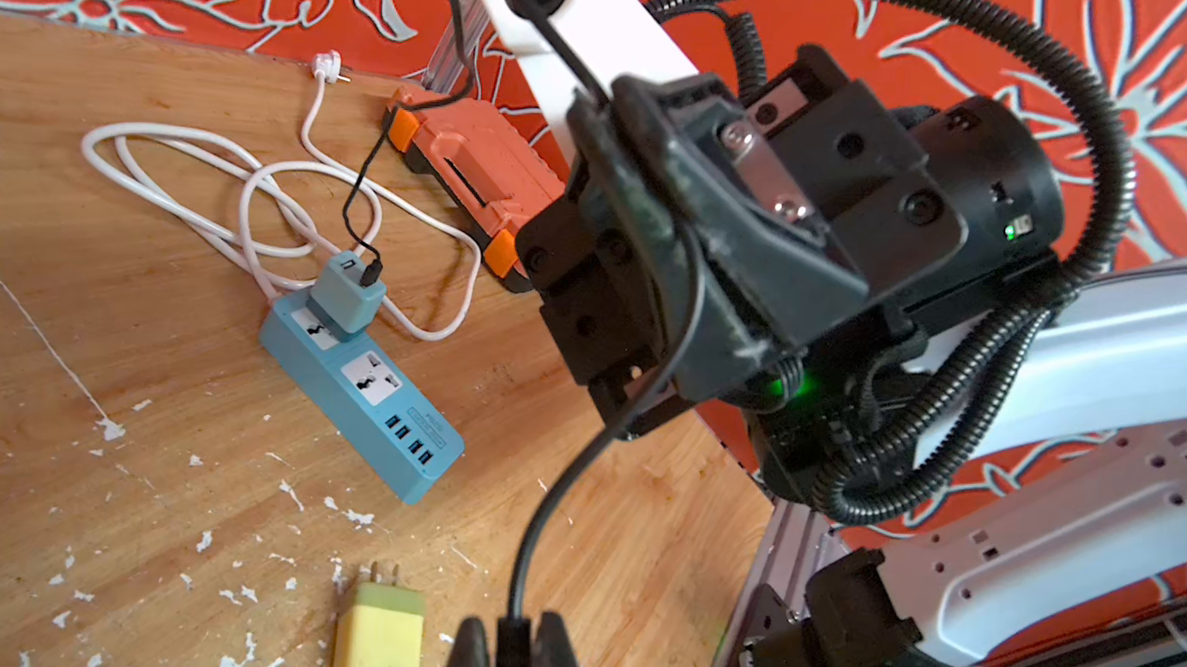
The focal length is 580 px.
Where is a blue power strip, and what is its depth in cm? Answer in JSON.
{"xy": [347, 375], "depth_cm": 38.9}
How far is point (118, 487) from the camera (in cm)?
29.7
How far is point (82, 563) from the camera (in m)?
0.27
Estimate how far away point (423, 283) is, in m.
0.55
